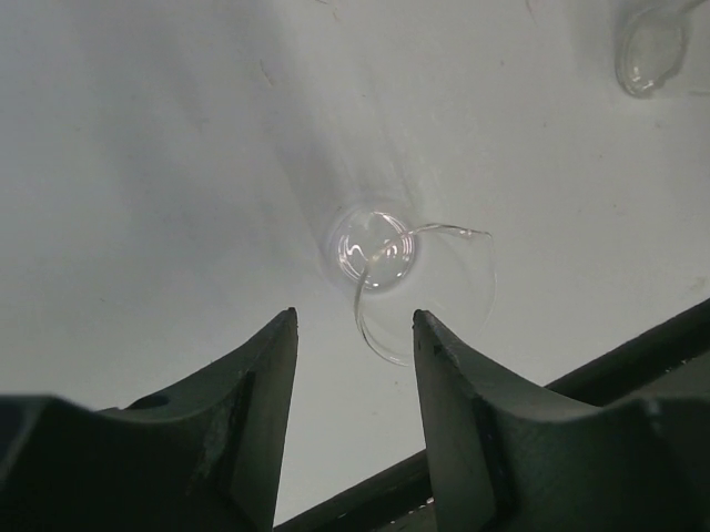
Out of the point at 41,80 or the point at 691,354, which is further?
the point at 691,354

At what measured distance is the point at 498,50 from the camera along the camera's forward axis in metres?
0.209

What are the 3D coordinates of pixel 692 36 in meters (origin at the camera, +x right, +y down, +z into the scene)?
(0.182, -0.127, 0.234)

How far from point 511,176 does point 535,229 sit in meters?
0.036

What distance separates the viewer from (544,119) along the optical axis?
227 mm

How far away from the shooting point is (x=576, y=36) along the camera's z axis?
217 millimetres

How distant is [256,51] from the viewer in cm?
18.3

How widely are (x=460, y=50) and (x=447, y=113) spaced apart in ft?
0.095

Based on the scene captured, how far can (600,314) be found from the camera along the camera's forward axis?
0.916 feet

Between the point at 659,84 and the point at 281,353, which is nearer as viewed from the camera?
the point at 281,353

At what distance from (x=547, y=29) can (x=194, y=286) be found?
0.214m

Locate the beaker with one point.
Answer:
(383, 253)

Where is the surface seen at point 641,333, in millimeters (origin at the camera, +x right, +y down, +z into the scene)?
(194, 44, 295)

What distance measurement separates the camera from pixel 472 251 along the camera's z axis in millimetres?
239

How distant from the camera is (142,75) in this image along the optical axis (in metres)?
0.175

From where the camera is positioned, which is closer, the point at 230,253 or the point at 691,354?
the point at 230,253

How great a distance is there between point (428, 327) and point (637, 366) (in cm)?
26.4

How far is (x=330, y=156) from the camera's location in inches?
8.04
